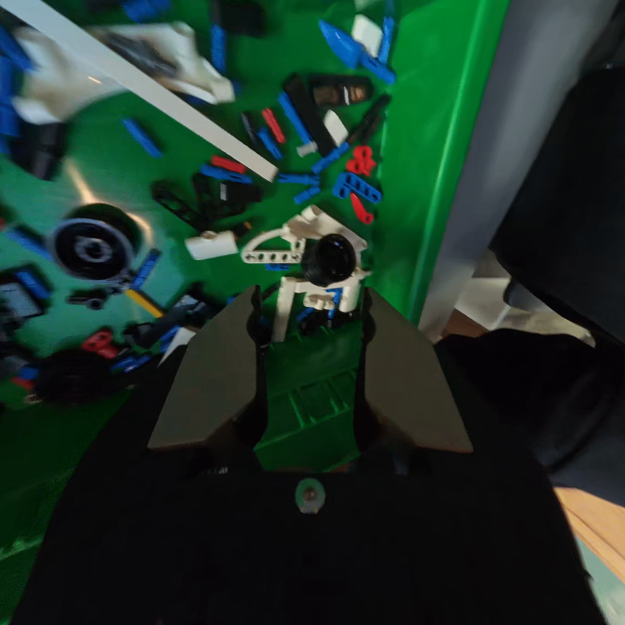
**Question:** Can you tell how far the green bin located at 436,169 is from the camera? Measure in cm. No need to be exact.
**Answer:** I'd say 14 centimetres.

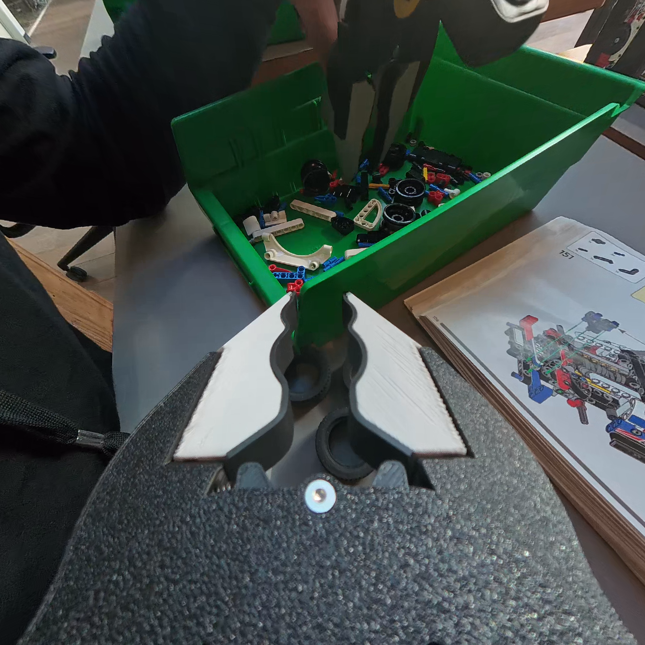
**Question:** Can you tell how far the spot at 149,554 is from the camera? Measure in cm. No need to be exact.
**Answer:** I'd say 4 centimetres.

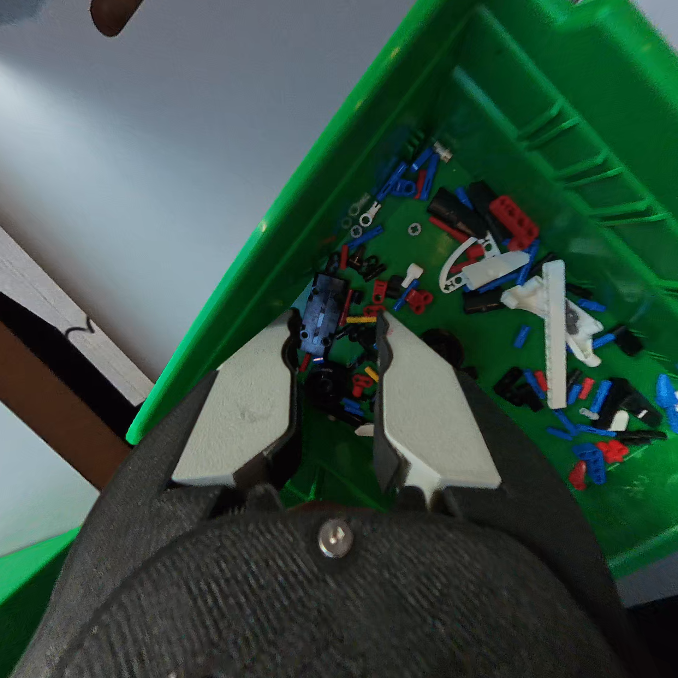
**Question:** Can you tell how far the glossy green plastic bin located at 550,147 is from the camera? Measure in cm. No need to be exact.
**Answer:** I'd say 11 centimetres.

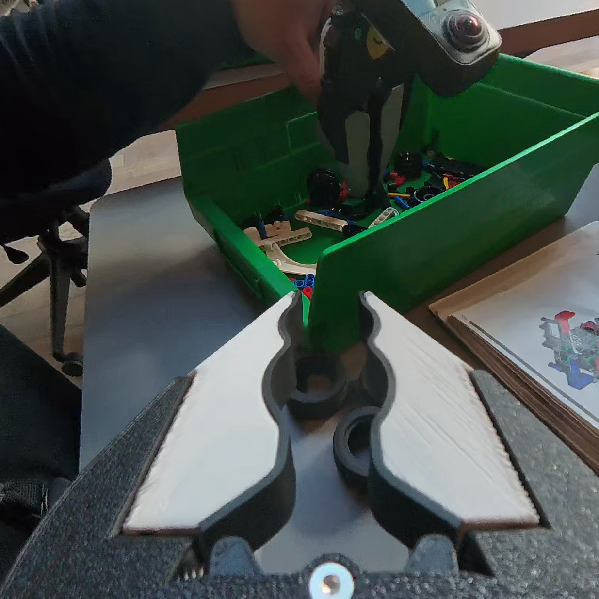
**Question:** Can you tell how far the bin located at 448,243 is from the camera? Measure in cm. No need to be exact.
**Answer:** I'd say 25 centimetres.

